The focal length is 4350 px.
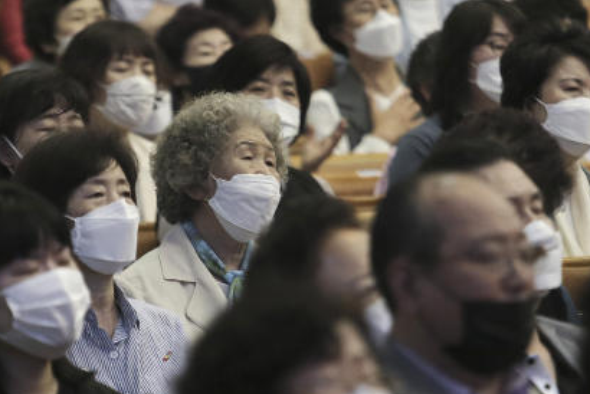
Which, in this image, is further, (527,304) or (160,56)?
(160,56)

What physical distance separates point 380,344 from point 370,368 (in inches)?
52.0

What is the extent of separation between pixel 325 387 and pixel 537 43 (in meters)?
5.30

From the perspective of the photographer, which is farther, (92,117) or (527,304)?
(92,117)

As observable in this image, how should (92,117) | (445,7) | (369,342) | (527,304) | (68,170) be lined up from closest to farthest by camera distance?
(369,342) < (527,304) < (68,170) < (92,117) < (445,7)

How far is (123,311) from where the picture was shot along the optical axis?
8205mm

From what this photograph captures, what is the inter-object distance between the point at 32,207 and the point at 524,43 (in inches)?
143

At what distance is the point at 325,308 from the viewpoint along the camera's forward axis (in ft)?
16.9

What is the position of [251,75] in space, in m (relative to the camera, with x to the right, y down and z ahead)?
(-0.11, -0.31, 10.93)

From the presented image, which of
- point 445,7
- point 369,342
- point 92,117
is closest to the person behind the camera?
point 369,342

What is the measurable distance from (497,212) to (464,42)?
4.78 meters

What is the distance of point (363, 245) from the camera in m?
6.70

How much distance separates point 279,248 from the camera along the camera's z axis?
260 inches

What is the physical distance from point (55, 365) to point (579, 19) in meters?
5.66

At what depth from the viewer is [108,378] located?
7.98 metres

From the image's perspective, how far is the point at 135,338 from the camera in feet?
26.7

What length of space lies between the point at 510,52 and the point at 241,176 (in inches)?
61.2

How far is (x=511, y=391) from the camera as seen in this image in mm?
6438

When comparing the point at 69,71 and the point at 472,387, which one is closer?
the point at 472,387

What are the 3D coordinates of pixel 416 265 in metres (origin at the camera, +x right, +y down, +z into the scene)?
(0.18, 0.10, 6.33)

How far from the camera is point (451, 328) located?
247 inches

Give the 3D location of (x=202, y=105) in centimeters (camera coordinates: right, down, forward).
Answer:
(-20, -20, 931)

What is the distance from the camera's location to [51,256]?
22.8 ft
